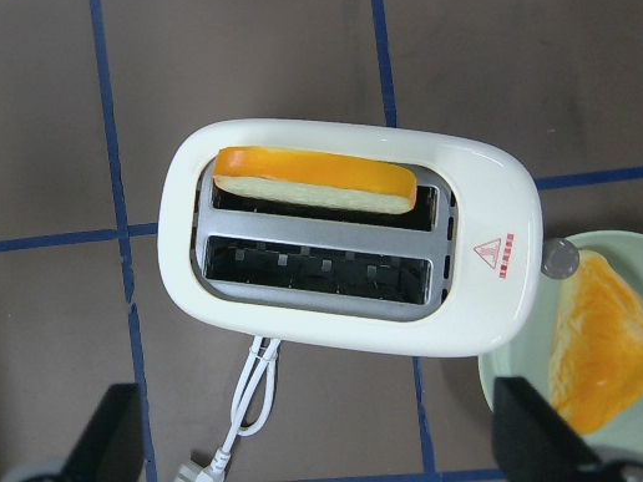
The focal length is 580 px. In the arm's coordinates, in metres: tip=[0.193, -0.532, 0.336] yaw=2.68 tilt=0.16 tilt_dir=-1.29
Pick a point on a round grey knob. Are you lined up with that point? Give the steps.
Round grey knob: pixel (560, 254)
Spot straight below the gripper: (326, 290)
Gap right in the picture ≈ 0.137 m
Gap up in the picture ≈ 0.018 m
Picture right, in the arm's axes = (cos(yaw), sin(yaw)) = (cos(2.68), sin(2.68)) = (-0.895, 0.445)
Picture up, in the arm's axes = (-sin(yaw), cos(yaw)) = (-0.445, -0.895)
Move = gap right × picture right + gap up × picture up = 0.137 × (-0.895, 0.445) + 0.018 × (-0.445, -0.895) = (-0.131, 0.045) m
Goal = tip + move = (0.193, -0.532) + (-0.131, 0.045) = (0.062, -0.487) m
Length of the move = √((-0.131)² + 0.045²) = 0.139 m
Lined up (within 0.02 m)? 0.139 ≥ 0.02, so no
